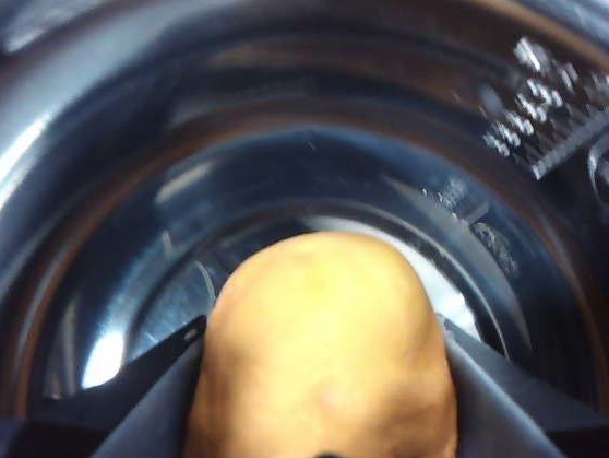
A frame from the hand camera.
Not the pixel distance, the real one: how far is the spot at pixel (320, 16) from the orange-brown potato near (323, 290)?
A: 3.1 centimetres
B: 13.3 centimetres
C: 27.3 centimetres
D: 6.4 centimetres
D: 6.4 centimetres
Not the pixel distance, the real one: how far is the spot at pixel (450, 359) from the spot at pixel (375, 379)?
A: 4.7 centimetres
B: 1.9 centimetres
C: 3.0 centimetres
C: 3.0 centimetres
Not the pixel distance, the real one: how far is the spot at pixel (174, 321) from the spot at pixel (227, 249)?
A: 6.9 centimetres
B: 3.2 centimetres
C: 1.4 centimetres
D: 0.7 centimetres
B: 3.2 centimetres
